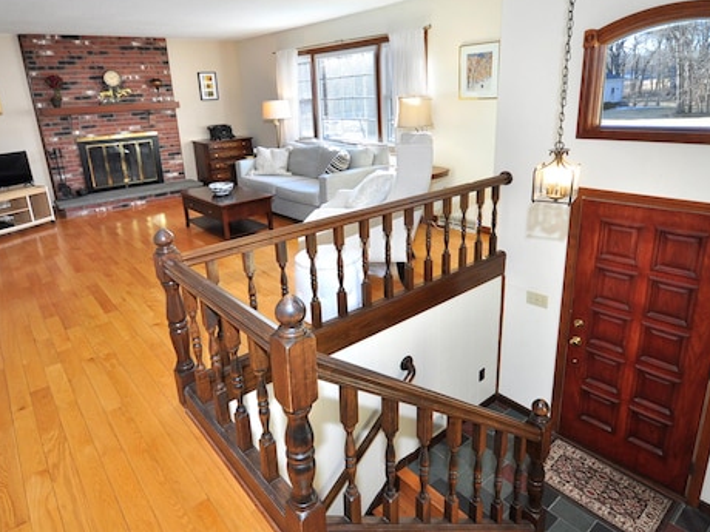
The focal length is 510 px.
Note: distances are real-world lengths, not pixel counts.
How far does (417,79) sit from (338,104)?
175 cm

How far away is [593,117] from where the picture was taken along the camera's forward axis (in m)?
3.27

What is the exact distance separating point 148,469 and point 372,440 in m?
1.51

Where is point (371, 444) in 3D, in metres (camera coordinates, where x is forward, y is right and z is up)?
(3.44, 0.11, -1.23)

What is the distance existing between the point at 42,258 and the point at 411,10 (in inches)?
189

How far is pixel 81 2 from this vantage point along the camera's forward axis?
4.89 metres

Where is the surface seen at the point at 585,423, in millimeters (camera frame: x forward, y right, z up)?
(3887, 1785, -1220)

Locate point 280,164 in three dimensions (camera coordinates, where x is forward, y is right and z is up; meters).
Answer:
(7.13, -1.05, 1.42)

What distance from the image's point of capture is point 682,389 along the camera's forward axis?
328 centimetres

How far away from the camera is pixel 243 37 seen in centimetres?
853

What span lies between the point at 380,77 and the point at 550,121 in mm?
3348

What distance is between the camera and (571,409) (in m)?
3.95

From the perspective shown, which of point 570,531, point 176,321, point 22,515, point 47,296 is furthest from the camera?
point 47,296

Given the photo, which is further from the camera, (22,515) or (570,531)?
(570,531)

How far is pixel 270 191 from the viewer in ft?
21.6

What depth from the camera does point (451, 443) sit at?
210 cm

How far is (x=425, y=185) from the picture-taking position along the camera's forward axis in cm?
381

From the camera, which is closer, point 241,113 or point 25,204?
point 25,204

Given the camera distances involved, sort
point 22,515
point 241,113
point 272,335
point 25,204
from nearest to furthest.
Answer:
point 272,335 → point 22,515 → point 25,204 → point 241,113

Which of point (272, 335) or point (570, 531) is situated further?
point (570, 531)

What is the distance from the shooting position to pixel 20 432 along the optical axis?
2390 millimetres

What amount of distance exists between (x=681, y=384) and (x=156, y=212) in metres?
6.44

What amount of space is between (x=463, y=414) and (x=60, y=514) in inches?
62.6
